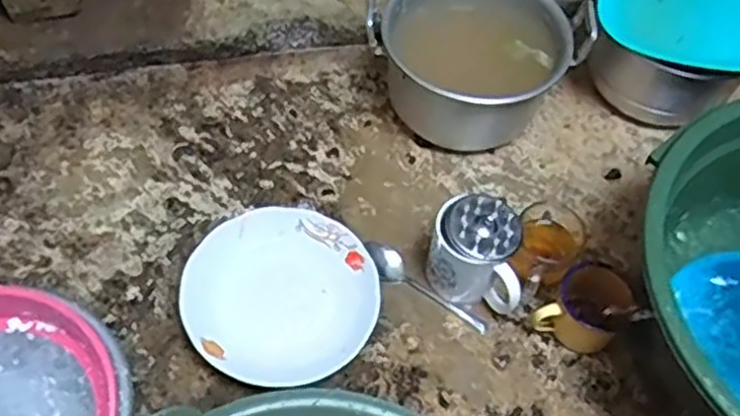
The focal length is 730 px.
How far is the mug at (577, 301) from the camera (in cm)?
74.0
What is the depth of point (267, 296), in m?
0.737
